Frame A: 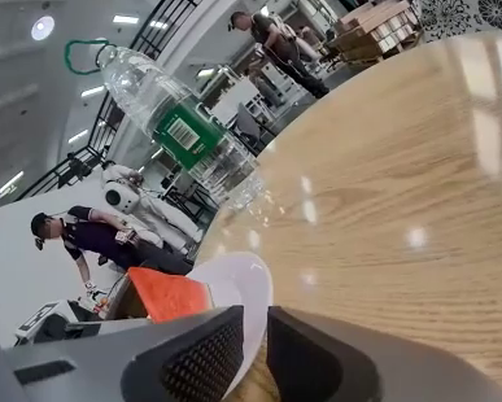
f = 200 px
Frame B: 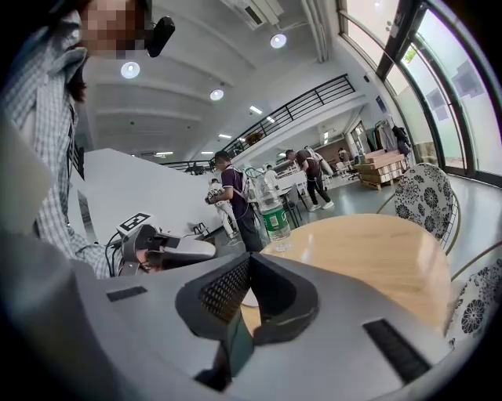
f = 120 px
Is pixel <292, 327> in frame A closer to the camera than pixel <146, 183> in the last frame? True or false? True
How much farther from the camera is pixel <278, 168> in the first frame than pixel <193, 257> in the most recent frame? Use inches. 6 inches
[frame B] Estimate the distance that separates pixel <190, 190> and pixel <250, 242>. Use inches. 118 inches
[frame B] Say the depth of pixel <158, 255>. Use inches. 5 inches
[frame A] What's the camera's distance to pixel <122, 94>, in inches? 8 inches
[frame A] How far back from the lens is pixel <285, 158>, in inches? 12 inches
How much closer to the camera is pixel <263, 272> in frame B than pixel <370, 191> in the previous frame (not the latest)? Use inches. 2 inches
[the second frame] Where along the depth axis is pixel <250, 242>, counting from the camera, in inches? 52 inches
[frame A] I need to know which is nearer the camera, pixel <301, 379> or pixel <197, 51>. Pixel <301, 379>
